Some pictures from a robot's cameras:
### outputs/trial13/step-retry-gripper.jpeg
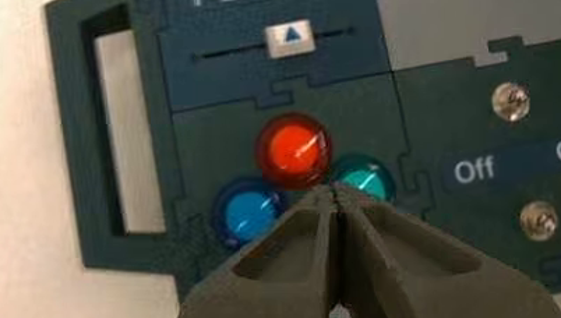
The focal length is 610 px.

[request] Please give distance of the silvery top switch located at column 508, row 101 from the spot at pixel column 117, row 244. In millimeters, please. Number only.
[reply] 180
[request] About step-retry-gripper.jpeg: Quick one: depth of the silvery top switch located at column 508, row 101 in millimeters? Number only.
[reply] 265
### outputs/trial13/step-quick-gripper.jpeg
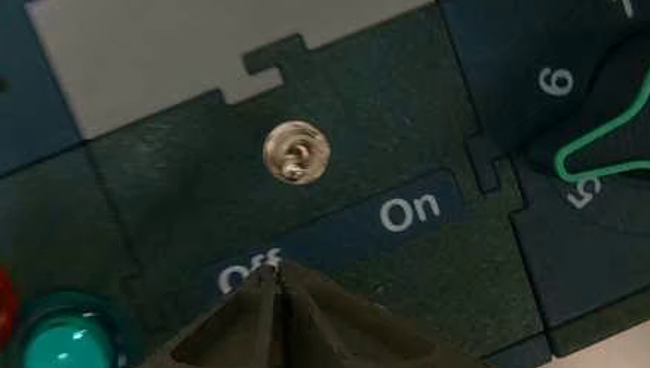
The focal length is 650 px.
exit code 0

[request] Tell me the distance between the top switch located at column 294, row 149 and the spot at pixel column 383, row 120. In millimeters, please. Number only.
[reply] 25
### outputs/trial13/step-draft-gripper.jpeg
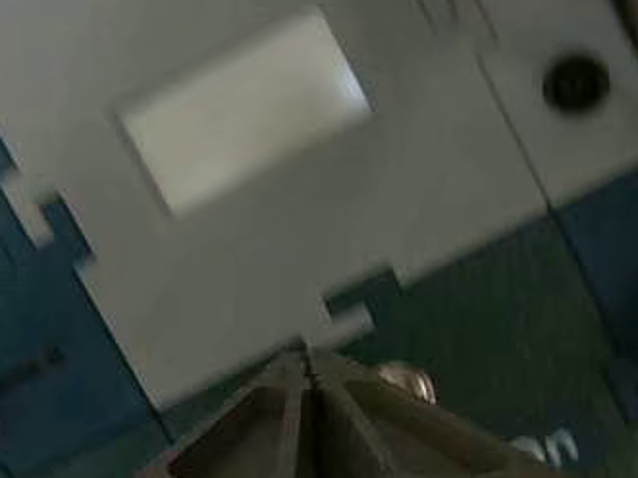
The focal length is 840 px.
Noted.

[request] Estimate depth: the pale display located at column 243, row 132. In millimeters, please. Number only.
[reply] 181
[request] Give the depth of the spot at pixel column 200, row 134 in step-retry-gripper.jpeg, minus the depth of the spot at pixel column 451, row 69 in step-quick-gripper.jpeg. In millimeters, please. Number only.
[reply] 84
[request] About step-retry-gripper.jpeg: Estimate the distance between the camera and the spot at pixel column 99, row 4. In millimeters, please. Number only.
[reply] 262
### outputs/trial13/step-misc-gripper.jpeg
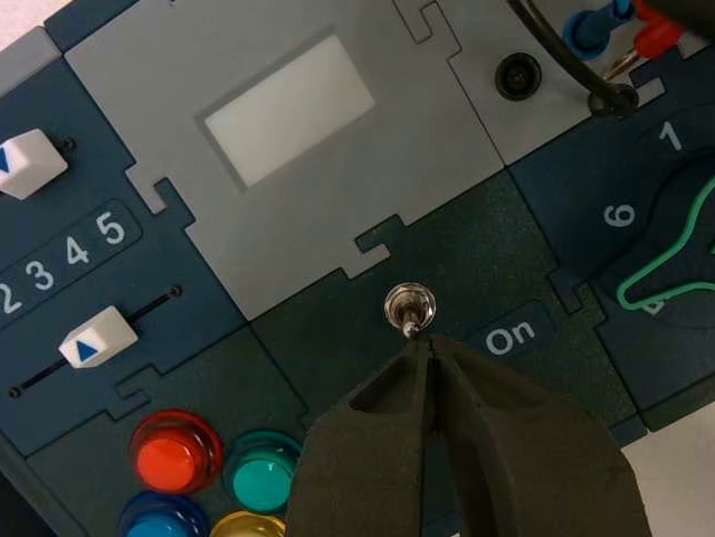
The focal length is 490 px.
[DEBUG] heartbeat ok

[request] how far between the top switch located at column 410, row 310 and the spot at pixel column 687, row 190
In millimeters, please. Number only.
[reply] 91
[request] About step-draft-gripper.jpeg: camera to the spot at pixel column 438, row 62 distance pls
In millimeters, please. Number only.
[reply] 181
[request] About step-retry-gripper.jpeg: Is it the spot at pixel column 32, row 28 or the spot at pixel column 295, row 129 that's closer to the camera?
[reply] spot at pixel column 295, row 129
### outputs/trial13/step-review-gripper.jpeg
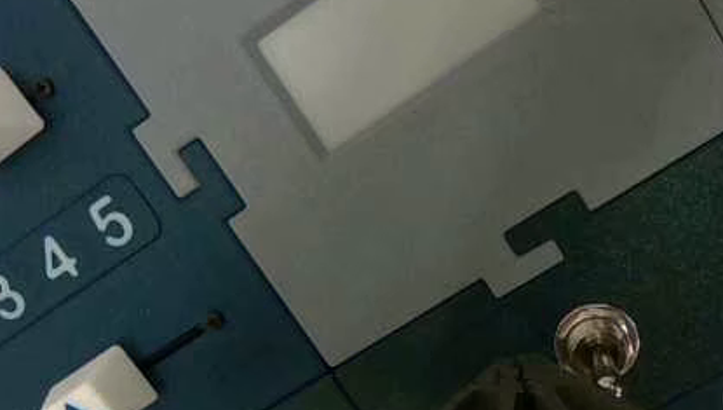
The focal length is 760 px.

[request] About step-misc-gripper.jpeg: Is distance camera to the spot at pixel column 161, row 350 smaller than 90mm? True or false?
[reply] False.
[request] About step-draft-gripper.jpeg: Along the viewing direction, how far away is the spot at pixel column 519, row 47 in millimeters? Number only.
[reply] 182
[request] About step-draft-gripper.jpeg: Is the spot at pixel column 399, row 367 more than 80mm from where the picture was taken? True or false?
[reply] True.
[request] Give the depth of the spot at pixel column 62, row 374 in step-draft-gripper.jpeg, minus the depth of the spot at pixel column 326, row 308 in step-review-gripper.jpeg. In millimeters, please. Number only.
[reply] 29
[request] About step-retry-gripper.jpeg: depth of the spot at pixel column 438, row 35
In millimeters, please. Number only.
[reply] 267
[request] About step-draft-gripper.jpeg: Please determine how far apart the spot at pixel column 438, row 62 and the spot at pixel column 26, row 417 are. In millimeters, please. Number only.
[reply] 121
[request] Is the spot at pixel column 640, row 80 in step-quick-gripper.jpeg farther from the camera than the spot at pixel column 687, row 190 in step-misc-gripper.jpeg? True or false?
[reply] True.
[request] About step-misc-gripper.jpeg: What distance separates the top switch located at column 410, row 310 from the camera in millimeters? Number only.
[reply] 160
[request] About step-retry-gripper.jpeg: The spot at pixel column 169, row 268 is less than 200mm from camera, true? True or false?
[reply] False.
